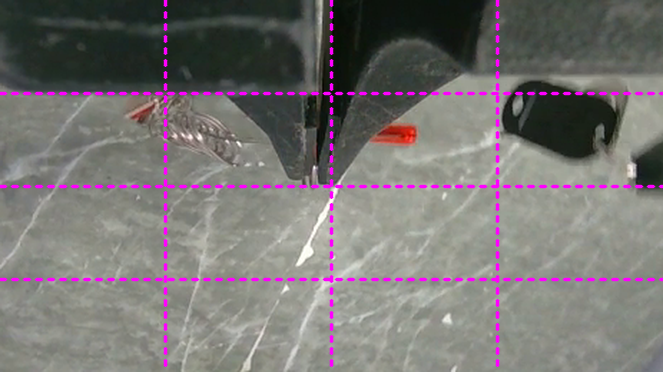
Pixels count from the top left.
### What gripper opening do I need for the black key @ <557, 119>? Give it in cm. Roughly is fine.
Around 2cm.

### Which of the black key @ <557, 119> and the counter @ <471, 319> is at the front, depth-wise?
The black key.

